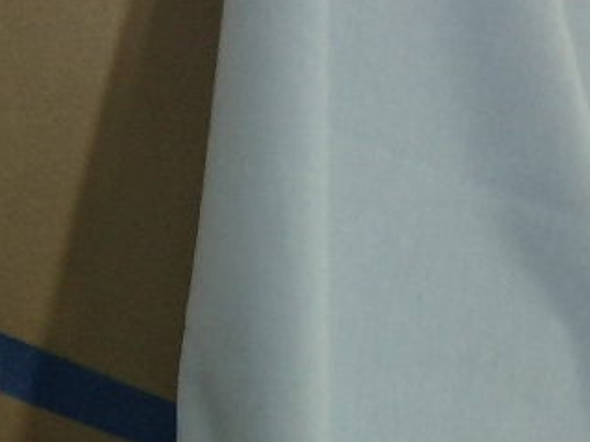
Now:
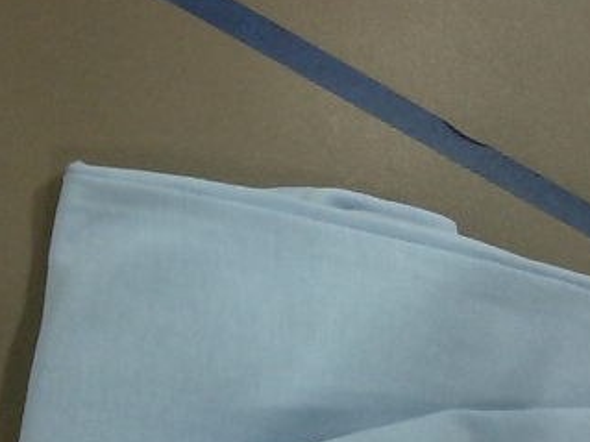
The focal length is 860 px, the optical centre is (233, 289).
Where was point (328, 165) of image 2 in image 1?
out of view
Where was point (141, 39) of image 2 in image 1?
out of view
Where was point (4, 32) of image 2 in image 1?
out of view
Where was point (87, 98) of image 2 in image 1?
out of view
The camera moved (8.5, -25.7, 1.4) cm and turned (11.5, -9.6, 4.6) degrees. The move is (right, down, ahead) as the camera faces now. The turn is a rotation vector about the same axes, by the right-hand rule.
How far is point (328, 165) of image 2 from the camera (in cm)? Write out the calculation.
Match in image 1: out of view, so can't triangulate
Depth ≈ 23.1 cm
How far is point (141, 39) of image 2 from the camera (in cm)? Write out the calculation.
Match in image 1: out of view, so can't triangulate
Depth ≈ 21.9 cm
